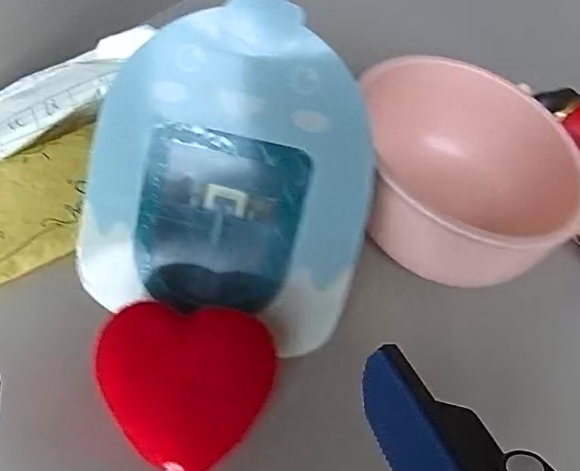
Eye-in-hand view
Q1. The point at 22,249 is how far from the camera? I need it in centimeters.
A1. About 16.1 centimeters.

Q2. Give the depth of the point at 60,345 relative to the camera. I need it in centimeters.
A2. I'd estimate 15.6 centimeters.

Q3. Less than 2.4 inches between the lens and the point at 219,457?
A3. no

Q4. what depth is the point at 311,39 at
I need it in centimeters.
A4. Maybe 13.9 centimeters.

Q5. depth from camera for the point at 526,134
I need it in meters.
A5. It's 0.197 meters away.

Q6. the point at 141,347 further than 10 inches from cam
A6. no

